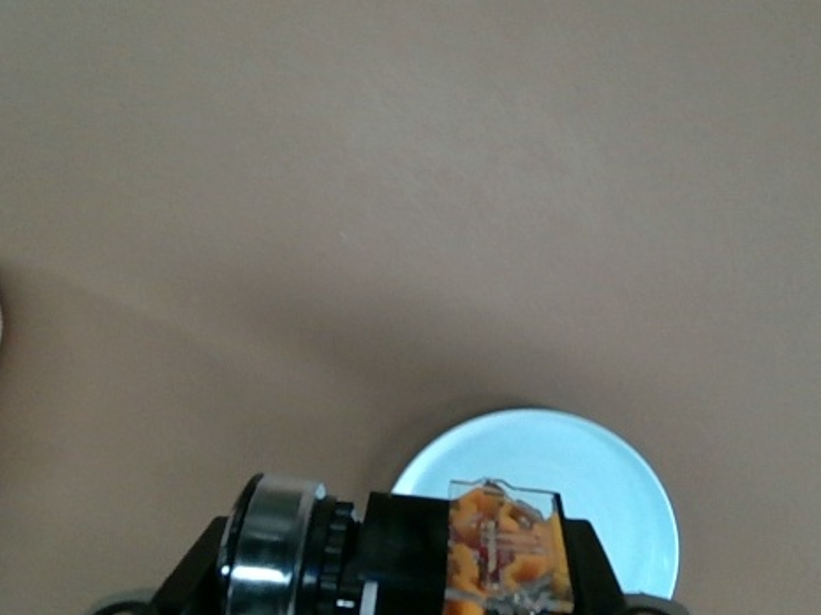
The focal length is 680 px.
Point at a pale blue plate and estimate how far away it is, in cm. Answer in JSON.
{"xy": [531, 448], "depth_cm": 42.7}
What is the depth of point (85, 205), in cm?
41.5
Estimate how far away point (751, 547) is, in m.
0.437
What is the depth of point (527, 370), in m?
0.426
